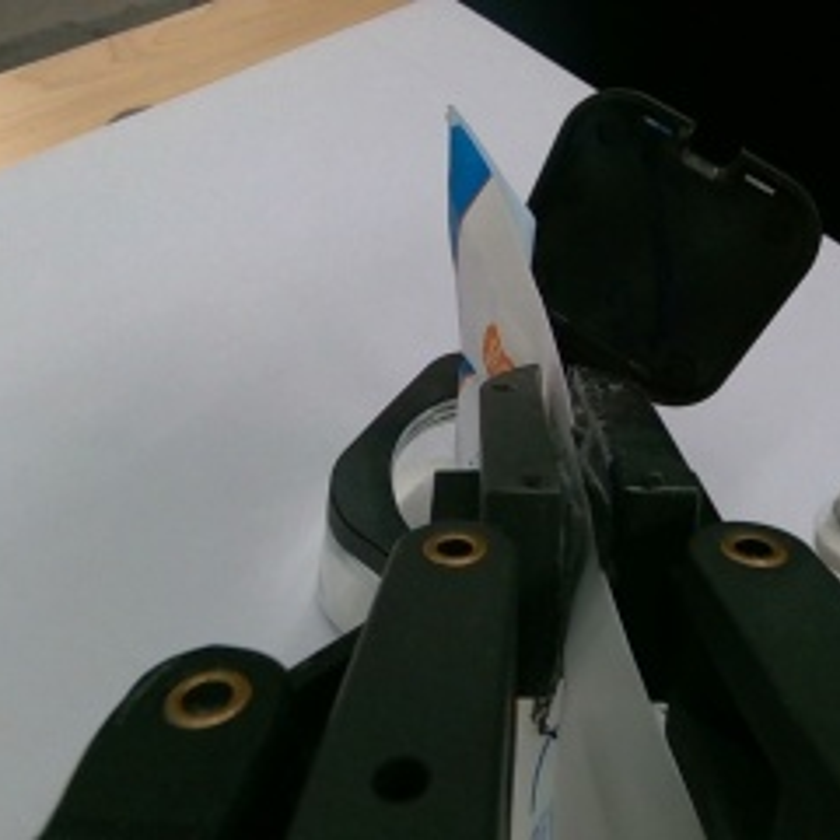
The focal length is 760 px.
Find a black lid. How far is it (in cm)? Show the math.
Location: (677, 236)
Edges: (535, 187), (769, 321)
Span in pixels = √((769 - 535)² + (321 - 187)²) = 270 px
Physical span ≈ 7.4 cm
Distance from the camera = focal length × physical span / span in pixels = 760 × 7.4 / 270 = 20.8 cm
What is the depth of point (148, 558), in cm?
25.7
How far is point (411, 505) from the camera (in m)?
0.20
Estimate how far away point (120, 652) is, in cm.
23.8
